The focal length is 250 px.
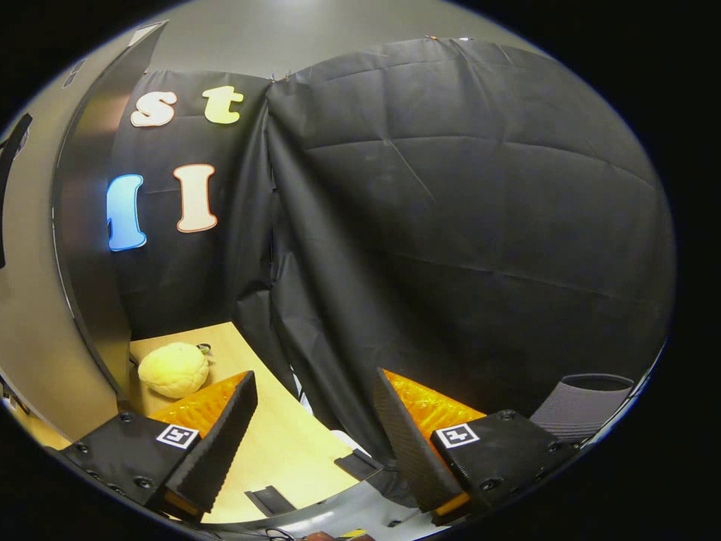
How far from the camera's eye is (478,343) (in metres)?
0.583

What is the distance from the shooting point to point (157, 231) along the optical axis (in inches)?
23.95

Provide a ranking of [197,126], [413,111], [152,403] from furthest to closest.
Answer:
[197,126] > [413,111] > [152,403]

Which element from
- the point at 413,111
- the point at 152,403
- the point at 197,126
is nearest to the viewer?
the point at 152,403

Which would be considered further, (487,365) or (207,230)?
(207,230)

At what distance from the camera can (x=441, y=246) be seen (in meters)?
0.588

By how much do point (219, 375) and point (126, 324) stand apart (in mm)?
297

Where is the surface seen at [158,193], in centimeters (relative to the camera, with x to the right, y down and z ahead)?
(-69.2, -32.4, 58.0)

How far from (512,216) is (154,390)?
977 mm

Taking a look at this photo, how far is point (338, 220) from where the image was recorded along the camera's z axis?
0.753 meters

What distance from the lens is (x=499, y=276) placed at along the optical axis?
20.60 inches

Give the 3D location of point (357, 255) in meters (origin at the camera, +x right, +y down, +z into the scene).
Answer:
(-0.007, -0.054, 0.741)

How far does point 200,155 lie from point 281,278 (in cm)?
67.9

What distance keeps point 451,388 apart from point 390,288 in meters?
0.420

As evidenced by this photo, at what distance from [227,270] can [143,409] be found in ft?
2.381

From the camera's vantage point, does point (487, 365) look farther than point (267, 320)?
No

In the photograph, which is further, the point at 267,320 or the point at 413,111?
the point at 267,320

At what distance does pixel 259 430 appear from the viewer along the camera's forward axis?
35.5 cm

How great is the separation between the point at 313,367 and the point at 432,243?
2.130 ft

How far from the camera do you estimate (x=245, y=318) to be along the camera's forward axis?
3.064 ft

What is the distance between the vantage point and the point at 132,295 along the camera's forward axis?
0.544 m

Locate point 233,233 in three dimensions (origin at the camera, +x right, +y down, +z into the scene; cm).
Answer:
(-51.9, -18.1, 88.8)

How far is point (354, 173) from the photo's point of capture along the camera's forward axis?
26.15 inches
